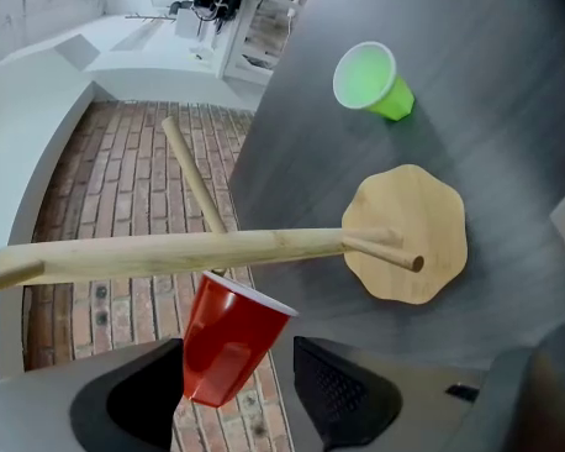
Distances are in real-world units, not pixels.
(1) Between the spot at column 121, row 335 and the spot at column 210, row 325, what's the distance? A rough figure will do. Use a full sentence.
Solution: The real-world distance between the spot at column 121, row 335 and the spot at column 210, row 325 is approximately 0.48m.
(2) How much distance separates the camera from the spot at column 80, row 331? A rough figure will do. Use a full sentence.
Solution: The range from the camera to the spot at column 80, row 331 is 0.25m.
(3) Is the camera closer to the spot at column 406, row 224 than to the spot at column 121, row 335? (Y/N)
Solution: Y
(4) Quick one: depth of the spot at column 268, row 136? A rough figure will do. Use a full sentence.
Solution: Along the camera's viewing axis, the spot at column 268, row 136 is 0.47m out.
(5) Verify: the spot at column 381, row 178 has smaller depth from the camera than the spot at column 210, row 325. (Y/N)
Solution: N
